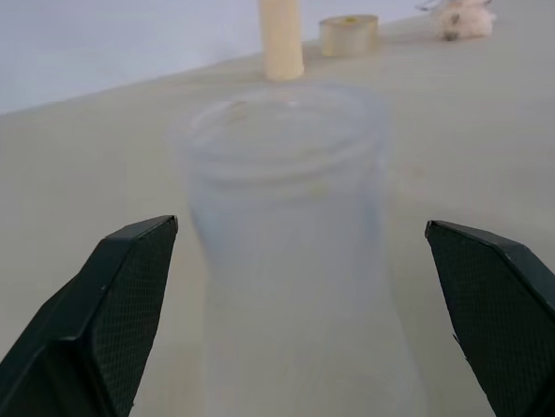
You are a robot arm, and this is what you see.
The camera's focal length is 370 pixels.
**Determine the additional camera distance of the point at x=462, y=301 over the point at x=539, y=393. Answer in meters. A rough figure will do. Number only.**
0.02

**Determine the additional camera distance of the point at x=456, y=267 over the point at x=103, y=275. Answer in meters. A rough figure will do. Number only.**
0.02

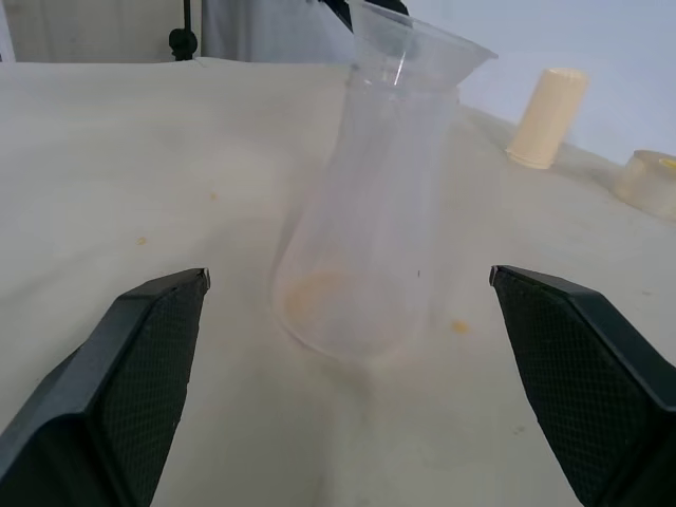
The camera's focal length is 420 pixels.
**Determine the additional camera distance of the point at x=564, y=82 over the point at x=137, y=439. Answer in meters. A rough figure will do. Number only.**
0.46

